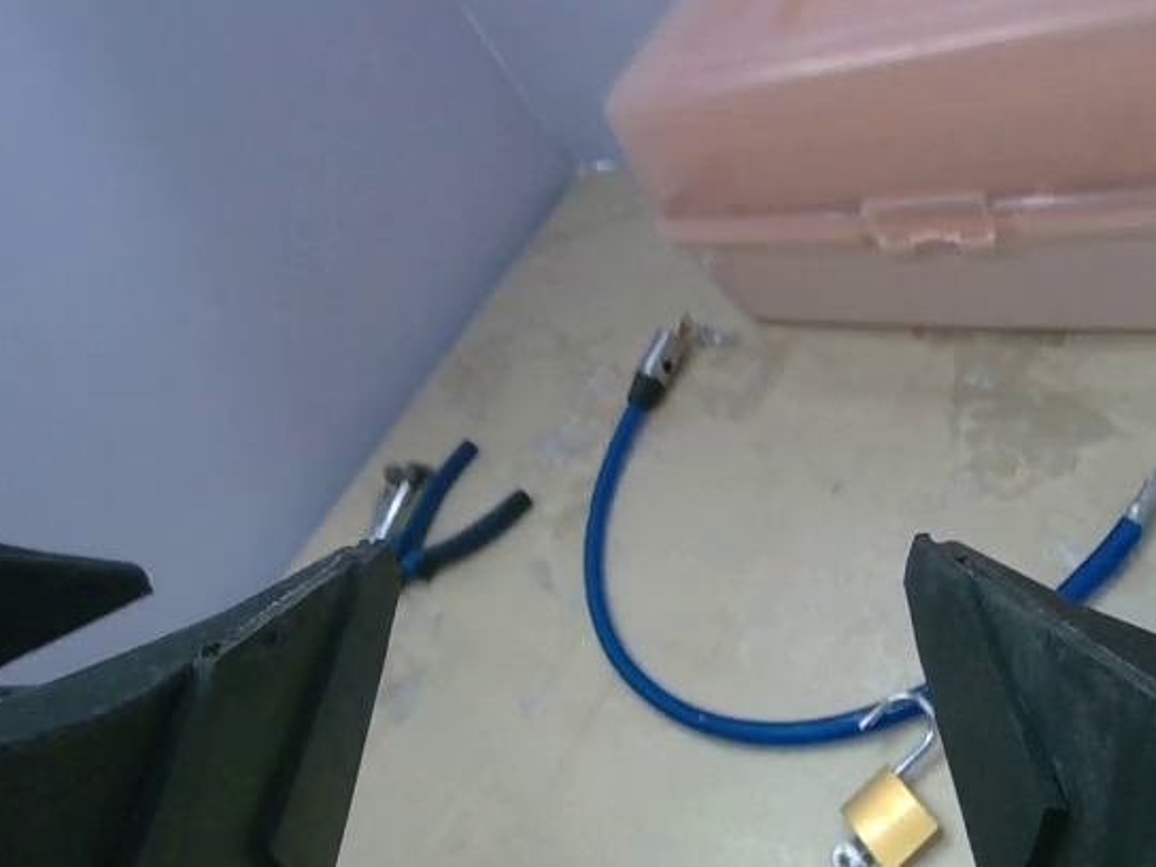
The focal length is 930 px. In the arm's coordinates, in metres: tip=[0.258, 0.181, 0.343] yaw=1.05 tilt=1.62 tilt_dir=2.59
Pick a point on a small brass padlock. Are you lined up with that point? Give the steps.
Small brass padlock: at (895, 825)
Spot straight below the gripper: below the image
Offset right in the image ~ -0.063 m
Offset up in the image ~ 0.071 m
Image right, in the arm's axes = (cos(yaw), sin(yaw)) = (cos(1.05), sin(1.05)) = (0.498, 0.867)
Image up, in the arm's axes = (-sin(yaw), cos(yaw)) = (-0.867, 0.498)
Move = offset right * image right + offset up * image up = -0.063 * (0.498, 0.867) + 0.071 * (-0.867, 0.498) = (-0.093, -0.019) m
New position = tip + move = (0.258, 0.181) + (-0.093, -0.019) = (0.165, 0.162) m
Distance to move = sqrt((-0.093)**2 + (-0.019)**2) = 0.095 m
Lined up (within 0.02 m)? 0.095 >= 0.02, so no
